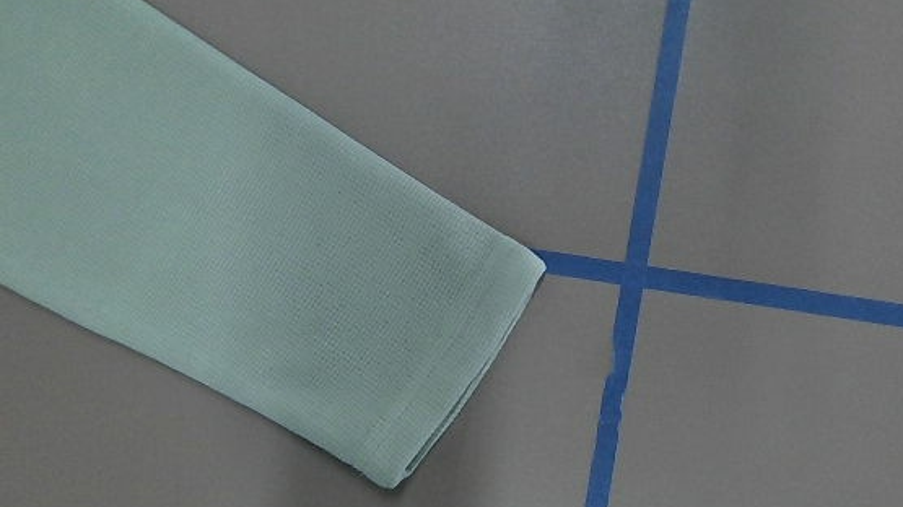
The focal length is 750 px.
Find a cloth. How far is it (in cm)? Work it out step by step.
Pixel: (186, 212)
Edges: (127, 344), (286, 98)
Size in the image = √((286 − 127)² + (344 − 98)²) = 293 px
True size ≈ 13.3 cm
Distance from the camera = focal length × true size / size in the image = 750 × 13.3 / 293 = 34.0 cm
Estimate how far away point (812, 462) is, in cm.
33.3
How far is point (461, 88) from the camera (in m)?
0.337
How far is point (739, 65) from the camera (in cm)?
33.3
